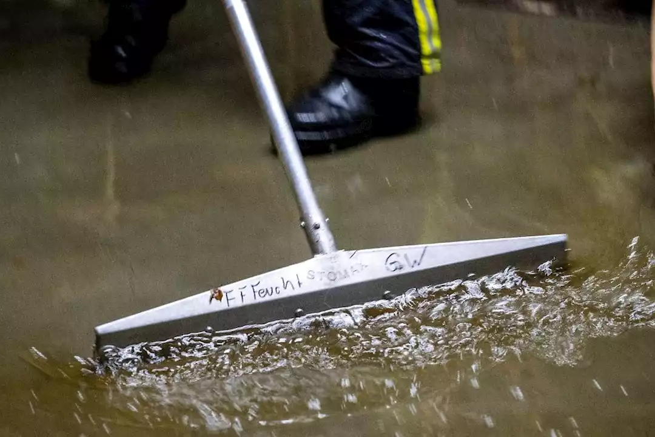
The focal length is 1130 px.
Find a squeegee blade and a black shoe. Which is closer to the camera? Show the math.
Squeegee blade: pixel (332, 285), depth ≈ 168.4 cm
Black shoe: pixel (354, 112), depth ≈ 216.5 cm
Depths: 168.4 < 216.5
Closer to the camera: squeegee blade
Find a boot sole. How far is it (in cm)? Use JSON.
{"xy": [349, 135], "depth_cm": 217.1}
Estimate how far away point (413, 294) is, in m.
1.726
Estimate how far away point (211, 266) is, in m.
1.848
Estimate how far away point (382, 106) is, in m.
2.189
